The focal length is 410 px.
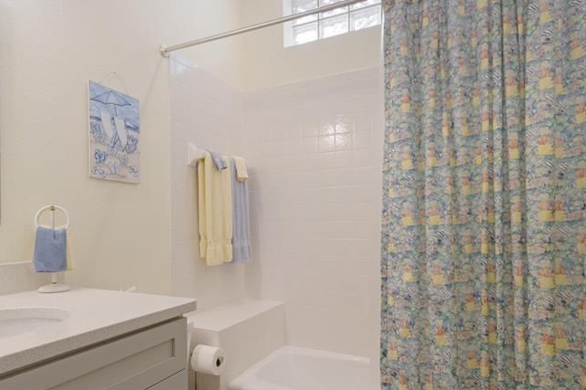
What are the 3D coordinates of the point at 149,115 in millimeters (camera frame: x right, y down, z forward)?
(-716, -392, 1993)

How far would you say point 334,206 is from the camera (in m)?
2.70

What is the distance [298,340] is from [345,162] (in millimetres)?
1203

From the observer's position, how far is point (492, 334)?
5.56 feet

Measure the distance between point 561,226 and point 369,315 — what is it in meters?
1.23

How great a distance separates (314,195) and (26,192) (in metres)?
1.78

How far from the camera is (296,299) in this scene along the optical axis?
2745 mm

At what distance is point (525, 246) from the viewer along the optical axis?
166 centimetres

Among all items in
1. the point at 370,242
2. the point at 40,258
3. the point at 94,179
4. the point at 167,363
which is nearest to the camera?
the point at 167,363

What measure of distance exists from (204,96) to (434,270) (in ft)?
5.28

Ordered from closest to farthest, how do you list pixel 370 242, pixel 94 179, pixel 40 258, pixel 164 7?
pixel 40 258, pixel 94 179, pixel 164 7, pixel 370 242

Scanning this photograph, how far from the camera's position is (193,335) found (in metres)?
1.95

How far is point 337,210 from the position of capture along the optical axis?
2693 millimetres

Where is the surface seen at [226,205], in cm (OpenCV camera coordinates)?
(-41, 7, 243)

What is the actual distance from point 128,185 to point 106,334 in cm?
108

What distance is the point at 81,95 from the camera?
159 cm

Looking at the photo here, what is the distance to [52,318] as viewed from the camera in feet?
3.43

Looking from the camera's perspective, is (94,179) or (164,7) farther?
(164,7)

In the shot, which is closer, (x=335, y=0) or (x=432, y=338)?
(x=432, y=338)

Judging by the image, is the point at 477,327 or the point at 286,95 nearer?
the point at 477,327

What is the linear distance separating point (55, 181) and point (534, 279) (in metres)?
1.78

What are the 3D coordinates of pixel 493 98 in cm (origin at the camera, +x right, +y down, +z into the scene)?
(75, -36, 174)

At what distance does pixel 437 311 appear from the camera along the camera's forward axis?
170cm
